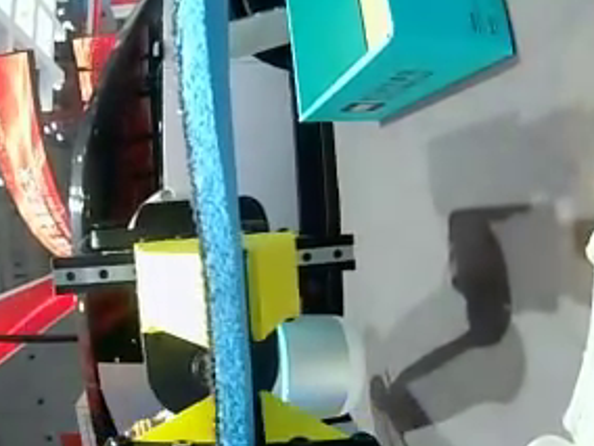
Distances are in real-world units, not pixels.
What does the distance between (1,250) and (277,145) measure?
6198 mm

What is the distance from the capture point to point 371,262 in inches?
32.38

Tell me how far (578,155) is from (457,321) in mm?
280

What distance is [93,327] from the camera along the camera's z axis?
258.1 centimetres

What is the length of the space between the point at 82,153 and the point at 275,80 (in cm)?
125.3

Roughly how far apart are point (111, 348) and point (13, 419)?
210.85 inches

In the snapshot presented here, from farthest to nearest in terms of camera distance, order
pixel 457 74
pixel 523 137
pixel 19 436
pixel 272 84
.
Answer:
pixel 19 436, pixel 272 84, pixel 457 74, pixel 523 137

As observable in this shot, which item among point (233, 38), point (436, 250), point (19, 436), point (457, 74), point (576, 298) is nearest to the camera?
point (576, 298)

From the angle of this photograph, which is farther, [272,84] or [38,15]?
[38,15]

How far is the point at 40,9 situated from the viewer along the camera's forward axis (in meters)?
6.252

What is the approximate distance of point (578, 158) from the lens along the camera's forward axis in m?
0.319

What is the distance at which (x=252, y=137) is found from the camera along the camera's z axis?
8.632 ft

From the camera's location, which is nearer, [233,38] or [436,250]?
[436,250]

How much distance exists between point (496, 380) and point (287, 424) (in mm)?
435

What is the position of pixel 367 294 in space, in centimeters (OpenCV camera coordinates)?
(13.8, 13.6, 84.9)

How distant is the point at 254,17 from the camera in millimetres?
736

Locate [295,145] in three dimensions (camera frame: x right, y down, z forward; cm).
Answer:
(-0.3, -48.0, 272.5)

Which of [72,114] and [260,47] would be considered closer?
[260,47]

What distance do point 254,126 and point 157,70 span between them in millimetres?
708

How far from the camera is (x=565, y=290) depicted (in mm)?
343

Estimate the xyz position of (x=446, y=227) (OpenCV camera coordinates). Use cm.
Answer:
(19.4, 0.4, 55.3)

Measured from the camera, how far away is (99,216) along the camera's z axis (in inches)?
99.01

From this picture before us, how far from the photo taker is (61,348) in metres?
6.421
